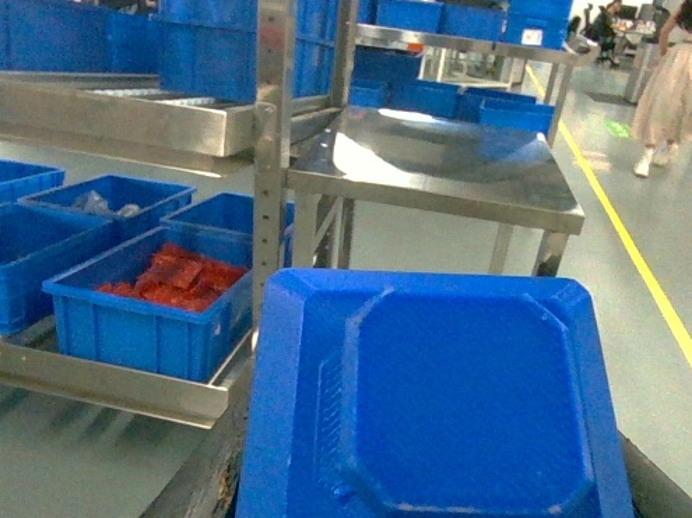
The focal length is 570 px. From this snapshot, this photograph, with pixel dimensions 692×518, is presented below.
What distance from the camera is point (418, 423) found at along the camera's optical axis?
0.064 meters

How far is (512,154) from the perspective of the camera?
1305mm

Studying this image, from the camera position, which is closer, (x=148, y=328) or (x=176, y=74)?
(x=148, y=328)

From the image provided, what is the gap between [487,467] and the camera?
0.063m

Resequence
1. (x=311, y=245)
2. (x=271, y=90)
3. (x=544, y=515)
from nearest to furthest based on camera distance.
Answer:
1. (x=544, y=515)
2. (x=271, y=90)
3. (x=311, y=245)

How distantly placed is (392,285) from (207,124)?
85.3 centimetres

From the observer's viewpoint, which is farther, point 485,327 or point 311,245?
point 311,245

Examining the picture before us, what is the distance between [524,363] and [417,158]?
1.163 m

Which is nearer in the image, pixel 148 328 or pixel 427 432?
pixel 427 432

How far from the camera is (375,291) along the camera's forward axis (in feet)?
0.232

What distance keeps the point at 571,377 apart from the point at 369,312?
25 mm

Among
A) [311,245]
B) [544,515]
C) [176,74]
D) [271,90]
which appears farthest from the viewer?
[176,74]

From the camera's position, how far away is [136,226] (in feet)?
5.375

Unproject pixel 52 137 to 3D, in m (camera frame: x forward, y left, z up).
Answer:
(0.924, 0.473, 0.196)

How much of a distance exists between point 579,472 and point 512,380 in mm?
12

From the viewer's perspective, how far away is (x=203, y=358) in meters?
1.116

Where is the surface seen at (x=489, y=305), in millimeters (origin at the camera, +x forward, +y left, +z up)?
(70, -18, -6)

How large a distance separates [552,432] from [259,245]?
104.6 centimetres

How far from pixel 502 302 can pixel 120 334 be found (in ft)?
3.814

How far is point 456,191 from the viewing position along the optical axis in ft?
3.400

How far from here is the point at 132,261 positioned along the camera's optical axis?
4.595ft

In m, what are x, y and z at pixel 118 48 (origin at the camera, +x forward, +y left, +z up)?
(1.424, 0.565, 0.525)

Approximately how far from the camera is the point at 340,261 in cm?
176.9
